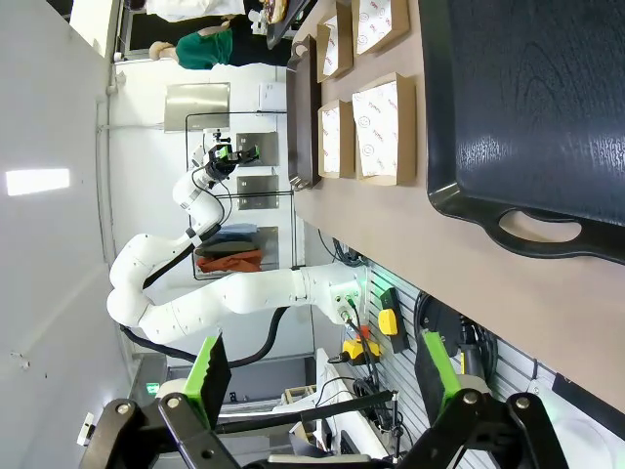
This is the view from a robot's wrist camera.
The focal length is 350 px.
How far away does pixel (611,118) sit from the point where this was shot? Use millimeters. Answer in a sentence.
Pixel (611,118) has a depth from the camera of 165 mm.

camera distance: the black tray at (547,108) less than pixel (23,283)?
yes

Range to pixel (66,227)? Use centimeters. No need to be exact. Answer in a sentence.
From the viewpoint of this photo, pixel (66,227) is 275 cm away.

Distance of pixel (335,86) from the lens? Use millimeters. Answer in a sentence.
The range from the camera to pixel (335,86) is 687 mm.

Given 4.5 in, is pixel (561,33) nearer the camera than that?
no

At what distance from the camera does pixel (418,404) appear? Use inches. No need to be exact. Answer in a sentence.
Pixel (418,404) sits 28 in from the camera.

